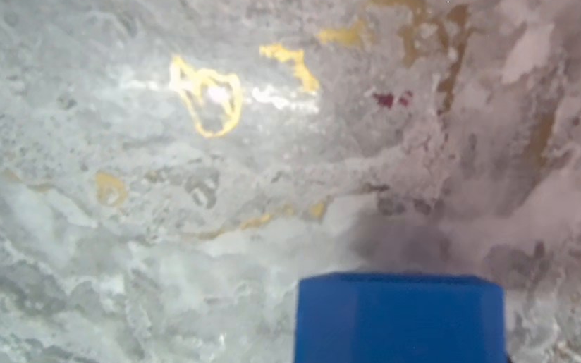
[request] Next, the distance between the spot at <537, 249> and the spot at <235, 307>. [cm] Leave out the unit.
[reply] 7.4
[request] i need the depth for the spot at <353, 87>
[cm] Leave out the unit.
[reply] 8.9
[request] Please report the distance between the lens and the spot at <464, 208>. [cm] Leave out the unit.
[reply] 9.6
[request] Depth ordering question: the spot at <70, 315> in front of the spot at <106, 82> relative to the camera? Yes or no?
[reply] no
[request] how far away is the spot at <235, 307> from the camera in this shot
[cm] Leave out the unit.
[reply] 12.9
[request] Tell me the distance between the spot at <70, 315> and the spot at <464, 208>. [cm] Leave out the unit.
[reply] 10.7
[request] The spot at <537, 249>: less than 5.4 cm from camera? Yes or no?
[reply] no
